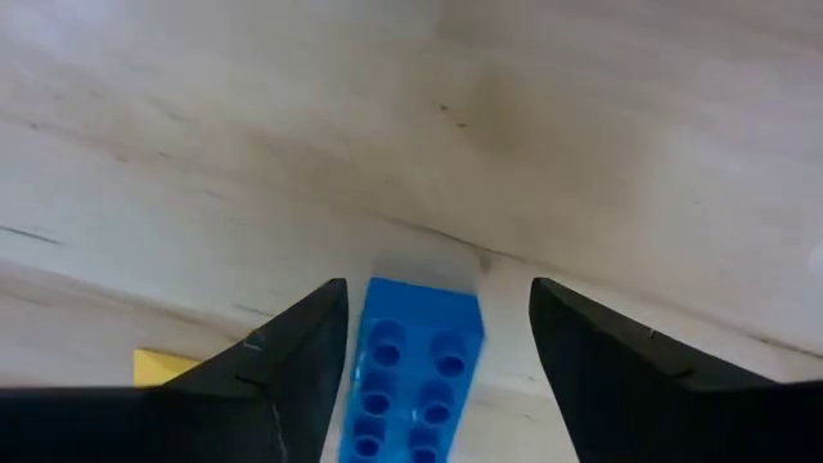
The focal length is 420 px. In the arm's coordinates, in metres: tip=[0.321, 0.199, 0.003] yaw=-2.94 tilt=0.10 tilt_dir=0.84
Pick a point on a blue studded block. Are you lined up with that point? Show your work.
Blue studded block: pixel (414, 367)
Where the gripper would land: (449, 299)
Gap right in the picture ≈ -0.008 m
Gap up in the picture ≈ -0.014 m
Picture right, in the arm's axes = (cos(yaw), sin(yaw)) = (cos(-2.94), sin(-2.94)) = (-0.980, -0.200)
Picture up, in the arm's axes = (-sin(yaw), cos(yaw)) = (0.200, -0.980)
Move = gap right · picture right + gap up · picture up = -0.008 · (-0.980, -0.200) + (-0.014) · (0.200, -0.980) = (0.005, 0.015) m
New position = tip + move = (0.321, 0.199) + (0.005, 0.015) = (0.326, 0.214) m
Length of the move = √(0.005² + 0.015²) = 0.016 m
Lined up (within 0.02 m)? 0.016 < 0.02, so yes
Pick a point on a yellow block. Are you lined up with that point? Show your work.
Yellow block: pixel (165, 367)
Where the gripper would land: (449, 299)
Gap right in the picture ≈ -0.089 m
Gap up in the picture ≈ -0.033 m
Picture right, in the arm's axes = (cos(yaw), sin(yaw)) = (cos(-2.94), sin(-2.94)) = (-0.980, -0.200)
Picture up, in the arm's axes = (-sin(yaw), cos(yaw)) = (0.200, -0.980)
Move = gap right · picture right + gap up · picture up = -0.089 · (-0.980, -0.200) + (-0.033) · (0.200, -0.980) = (0.081, 0.050) m
New position = tip + move = (0.321, 0.199) + (0.081, 0.050) = (0.402, 0.249) m
Length of the move = √(0.081² + 0.050²) = 0.095 m
Lined up (within 0.02 m)? 0.095 ≥ 0.02, so no
